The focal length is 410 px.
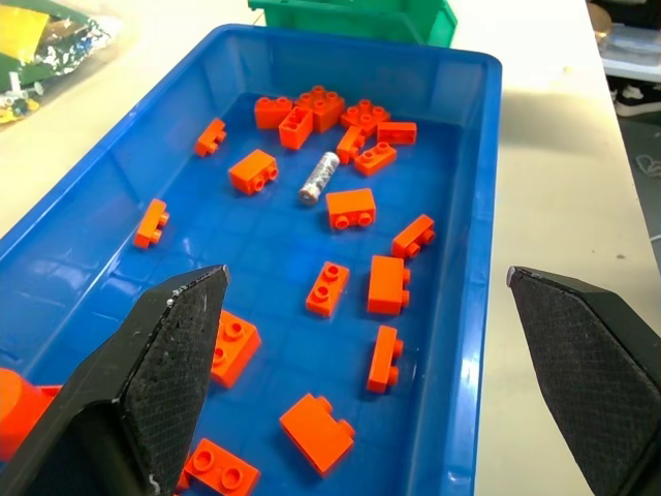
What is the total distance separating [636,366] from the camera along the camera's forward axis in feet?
0.20

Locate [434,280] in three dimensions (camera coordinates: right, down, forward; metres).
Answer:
(0.062, 0.019, 0.241)

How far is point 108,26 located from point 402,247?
0.40 meters

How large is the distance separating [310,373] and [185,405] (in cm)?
14.3

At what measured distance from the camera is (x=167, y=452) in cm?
6.8

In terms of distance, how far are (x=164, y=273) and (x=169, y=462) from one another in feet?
0.67

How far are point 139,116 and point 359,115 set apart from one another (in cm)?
16.7

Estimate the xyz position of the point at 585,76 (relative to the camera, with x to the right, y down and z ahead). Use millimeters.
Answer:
(266, -178, 418)

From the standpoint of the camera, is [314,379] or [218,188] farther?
[218,188]

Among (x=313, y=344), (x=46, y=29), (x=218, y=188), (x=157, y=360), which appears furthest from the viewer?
(x=46, y=29)

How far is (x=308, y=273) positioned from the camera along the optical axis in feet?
0.82

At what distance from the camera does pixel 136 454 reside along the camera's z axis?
61 mm

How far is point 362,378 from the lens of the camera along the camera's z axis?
209mm

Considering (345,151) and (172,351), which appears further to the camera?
(345,151)

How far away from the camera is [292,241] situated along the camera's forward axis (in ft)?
0.88

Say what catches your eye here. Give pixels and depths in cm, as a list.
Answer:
- battery [318,179]: 28.7 cm

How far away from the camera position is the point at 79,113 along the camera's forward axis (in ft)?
1.27

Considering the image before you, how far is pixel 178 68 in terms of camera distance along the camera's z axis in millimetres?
300
